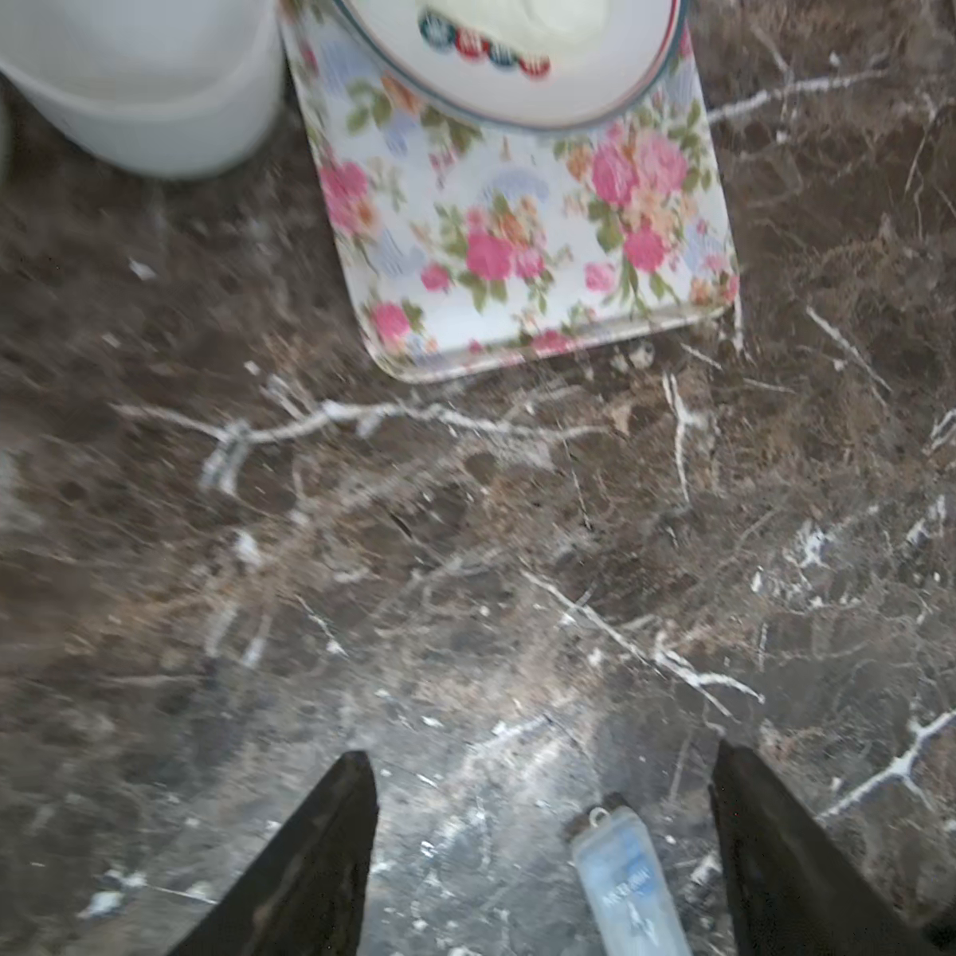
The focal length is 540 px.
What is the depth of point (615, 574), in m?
0.300
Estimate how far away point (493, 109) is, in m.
0.260
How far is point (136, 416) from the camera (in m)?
0.231
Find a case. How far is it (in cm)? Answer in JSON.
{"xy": [630, 886], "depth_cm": 28.2}
